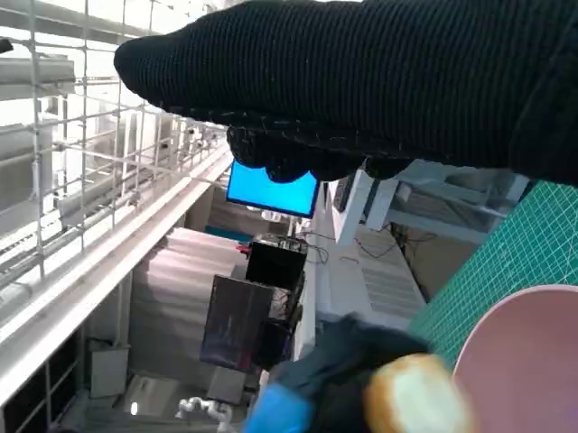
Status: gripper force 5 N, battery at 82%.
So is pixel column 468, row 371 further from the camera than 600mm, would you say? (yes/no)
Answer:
no
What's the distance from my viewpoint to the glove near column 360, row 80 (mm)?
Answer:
63mm
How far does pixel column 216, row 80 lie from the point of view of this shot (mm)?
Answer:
71mm
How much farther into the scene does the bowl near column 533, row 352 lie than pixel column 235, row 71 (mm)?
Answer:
183mm
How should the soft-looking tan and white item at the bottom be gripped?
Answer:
Gently, without squeezing it.
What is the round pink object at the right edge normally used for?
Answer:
It looks like a bowl or plate, which is normally used to hold food.
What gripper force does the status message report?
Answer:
5 N
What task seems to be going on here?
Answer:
A bread-like item seems to be being moved to or from a pink dish.
